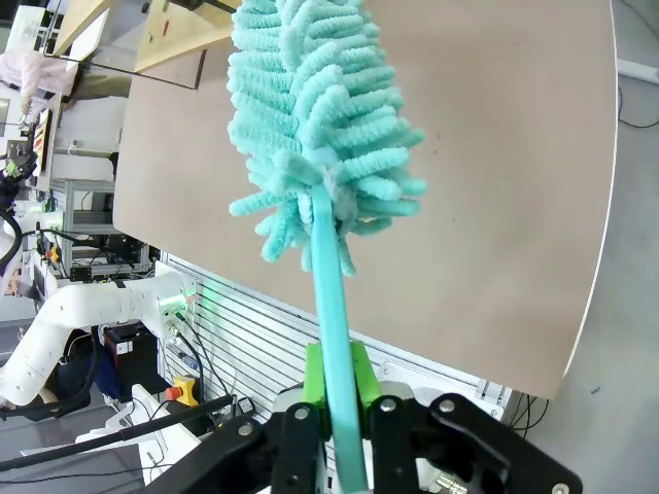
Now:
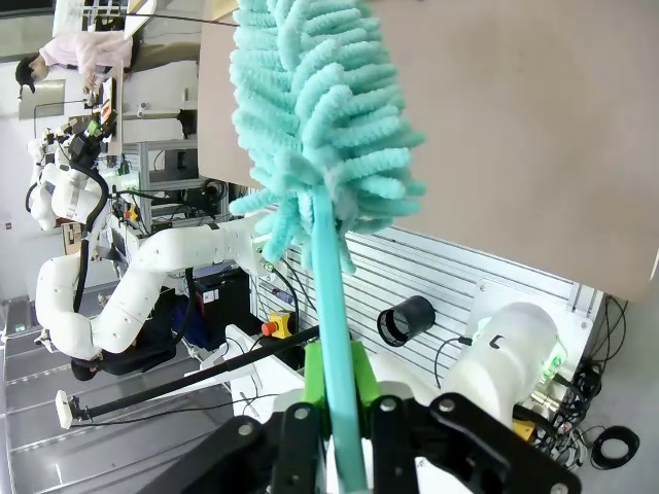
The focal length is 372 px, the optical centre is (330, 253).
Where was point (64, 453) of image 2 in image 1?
out of view
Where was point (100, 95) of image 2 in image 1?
[36, 124]
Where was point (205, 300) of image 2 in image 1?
[118, 351]
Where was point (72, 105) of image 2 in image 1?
[12, 128]
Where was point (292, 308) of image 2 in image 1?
[197, 374]
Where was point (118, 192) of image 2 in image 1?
[42, 230]
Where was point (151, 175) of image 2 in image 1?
[76, 216]
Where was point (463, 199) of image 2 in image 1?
[364, 286]
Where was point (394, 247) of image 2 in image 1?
[299, 323]
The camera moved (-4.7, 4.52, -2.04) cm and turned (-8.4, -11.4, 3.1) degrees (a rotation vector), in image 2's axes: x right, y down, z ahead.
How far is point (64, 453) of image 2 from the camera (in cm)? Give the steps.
In image 1: out of view, so can't triangulate
Depth ≈ 272.2 cm
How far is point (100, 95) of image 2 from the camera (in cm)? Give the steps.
In image 1: (36, 124)
Lens distortion: too large to triangulate
Depth ≈ 204.0 cm
